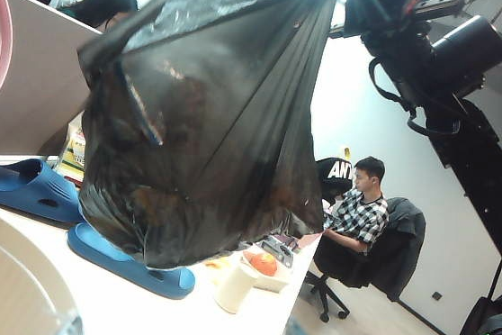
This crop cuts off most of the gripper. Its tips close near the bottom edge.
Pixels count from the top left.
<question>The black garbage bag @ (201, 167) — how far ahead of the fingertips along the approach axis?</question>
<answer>Depth-wise, along the approach, the black garbage bag lies in front of the fingers by 10.6 in.</answer>
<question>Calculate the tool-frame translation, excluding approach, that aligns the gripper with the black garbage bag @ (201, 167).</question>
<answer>To center the black garbage bag @ (201, 167) on the tool axis, the gripper moves 0.5 in left and 4.0 in down.</answer>
